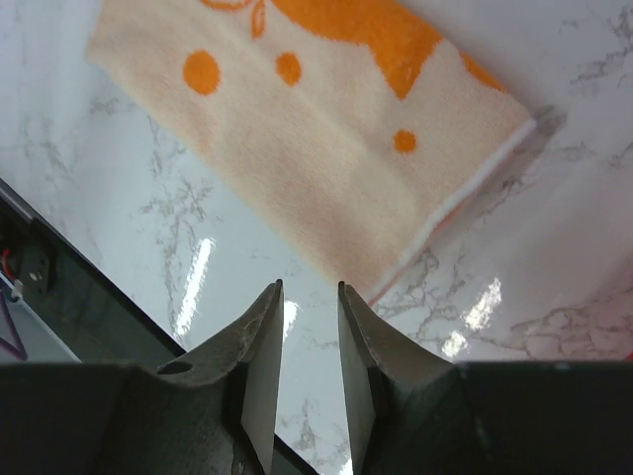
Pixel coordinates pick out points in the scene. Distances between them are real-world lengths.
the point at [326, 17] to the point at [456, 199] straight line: 0.105 m
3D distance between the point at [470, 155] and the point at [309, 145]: 0.083 m
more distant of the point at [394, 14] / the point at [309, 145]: the point at [309, 145]
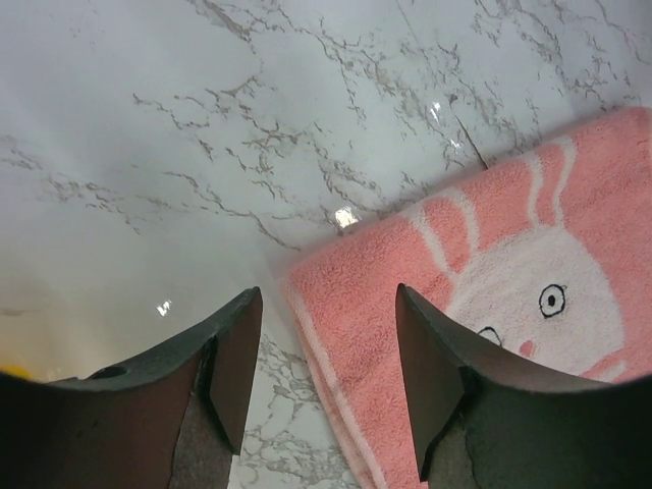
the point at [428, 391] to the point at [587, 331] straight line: 0.200 m
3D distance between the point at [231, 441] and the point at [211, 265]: 0.096 m
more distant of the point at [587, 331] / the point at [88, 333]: the point at [587, 331]
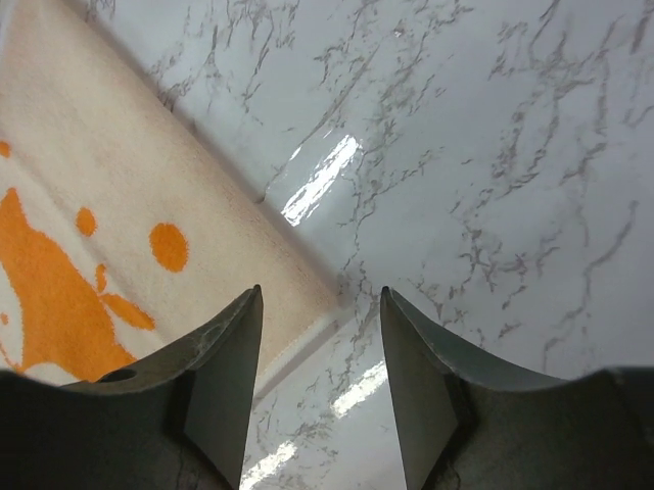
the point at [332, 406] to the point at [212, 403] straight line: 0.116 m
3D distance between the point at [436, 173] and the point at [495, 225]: 0.030 m
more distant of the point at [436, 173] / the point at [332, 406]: the point at [332, 406]
